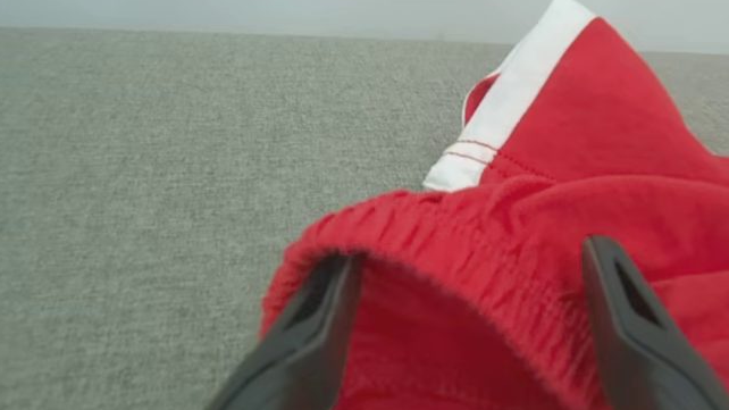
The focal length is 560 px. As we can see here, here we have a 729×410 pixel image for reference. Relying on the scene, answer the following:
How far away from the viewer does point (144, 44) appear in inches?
10.17

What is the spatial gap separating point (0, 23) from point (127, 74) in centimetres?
24.3

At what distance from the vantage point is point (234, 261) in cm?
14.7

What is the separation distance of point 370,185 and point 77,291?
0.084 m

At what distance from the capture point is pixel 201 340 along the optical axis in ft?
0.417

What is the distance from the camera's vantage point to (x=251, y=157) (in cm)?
18.9

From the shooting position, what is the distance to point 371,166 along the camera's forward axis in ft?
0.618

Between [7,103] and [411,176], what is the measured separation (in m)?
0.138

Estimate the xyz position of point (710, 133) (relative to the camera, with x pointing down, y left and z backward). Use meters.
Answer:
(-0.038, -0.179, -0.265)

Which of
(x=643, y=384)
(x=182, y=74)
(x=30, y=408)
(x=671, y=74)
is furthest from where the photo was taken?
(x=671, y=74)

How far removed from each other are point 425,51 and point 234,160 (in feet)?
0.451

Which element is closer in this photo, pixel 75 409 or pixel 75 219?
pixel 75 409

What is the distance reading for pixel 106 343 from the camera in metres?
0.125

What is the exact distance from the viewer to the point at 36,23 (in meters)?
0.412

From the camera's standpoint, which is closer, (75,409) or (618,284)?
(618,284)

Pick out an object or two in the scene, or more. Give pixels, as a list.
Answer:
- gathered elastic waistband [432,226]

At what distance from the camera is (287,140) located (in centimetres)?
20.0

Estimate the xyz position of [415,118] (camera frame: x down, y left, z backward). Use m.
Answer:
(-0.034, -0.020, -0.220)
